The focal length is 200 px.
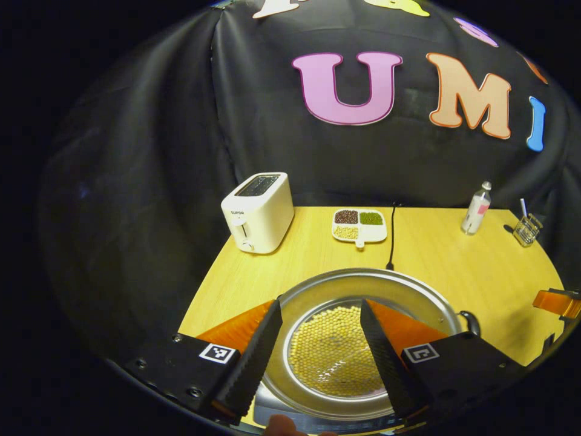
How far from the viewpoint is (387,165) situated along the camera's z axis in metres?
0.555

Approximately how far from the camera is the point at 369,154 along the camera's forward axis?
0.552 metres

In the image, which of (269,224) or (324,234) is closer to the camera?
(269,224)

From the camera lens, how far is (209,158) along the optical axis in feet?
1.897

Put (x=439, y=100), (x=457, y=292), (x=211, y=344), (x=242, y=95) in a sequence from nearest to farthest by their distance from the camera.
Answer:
(x=211, y=344) < (x=457, y=292) < (x=439, y=100) < (x=242, y=95)

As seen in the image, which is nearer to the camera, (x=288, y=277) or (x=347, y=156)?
(x=288, y=277)

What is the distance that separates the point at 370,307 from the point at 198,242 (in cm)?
53.6

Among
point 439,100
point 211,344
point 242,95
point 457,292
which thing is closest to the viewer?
point 211,344

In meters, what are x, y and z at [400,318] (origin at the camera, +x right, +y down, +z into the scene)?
(0.070, 0.077, 0.097)

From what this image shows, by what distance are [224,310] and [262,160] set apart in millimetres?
550

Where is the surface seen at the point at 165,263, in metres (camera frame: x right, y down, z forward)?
(-0.327, 0.125, 0.411)

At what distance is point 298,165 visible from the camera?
64.8cm

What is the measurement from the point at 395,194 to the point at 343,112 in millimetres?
370

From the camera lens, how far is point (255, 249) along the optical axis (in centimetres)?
48.3

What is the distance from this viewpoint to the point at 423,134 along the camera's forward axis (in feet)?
1.448

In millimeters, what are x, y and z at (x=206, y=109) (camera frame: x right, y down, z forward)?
(-297, -404, 509)

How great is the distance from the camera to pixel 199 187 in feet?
1.789

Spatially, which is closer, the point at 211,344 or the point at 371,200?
the point at 211,344

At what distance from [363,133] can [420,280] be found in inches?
19.50

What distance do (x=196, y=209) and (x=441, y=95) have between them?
2.729ft

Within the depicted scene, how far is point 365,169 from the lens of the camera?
1.940 feet

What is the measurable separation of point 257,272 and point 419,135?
0.643 m

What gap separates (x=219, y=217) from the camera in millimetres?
648
